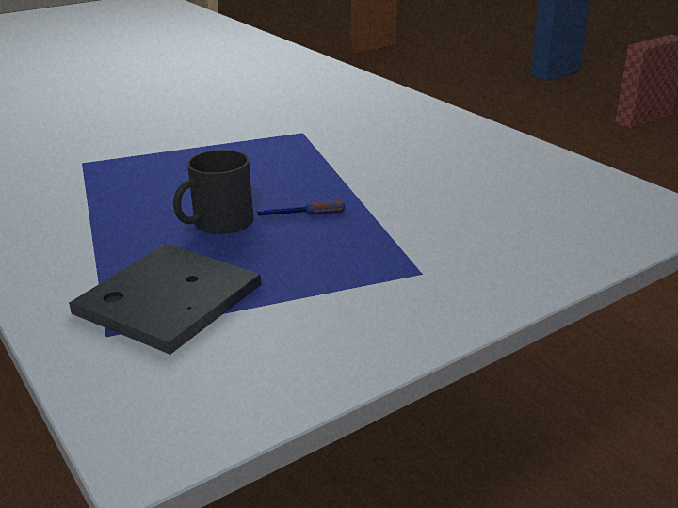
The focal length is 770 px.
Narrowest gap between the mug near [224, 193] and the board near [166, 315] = 0.040 m
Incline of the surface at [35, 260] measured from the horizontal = 0°
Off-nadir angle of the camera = 60°
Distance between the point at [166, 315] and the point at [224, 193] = 0.219 m
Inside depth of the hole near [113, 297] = 0.006 m
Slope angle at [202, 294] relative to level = 0°
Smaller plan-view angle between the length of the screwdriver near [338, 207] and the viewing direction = 82°
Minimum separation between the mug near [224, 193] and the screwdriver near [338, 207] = 0.005 m
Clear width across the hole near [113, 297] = 0.022 m
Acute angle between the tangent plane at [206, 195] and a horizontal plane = 90°
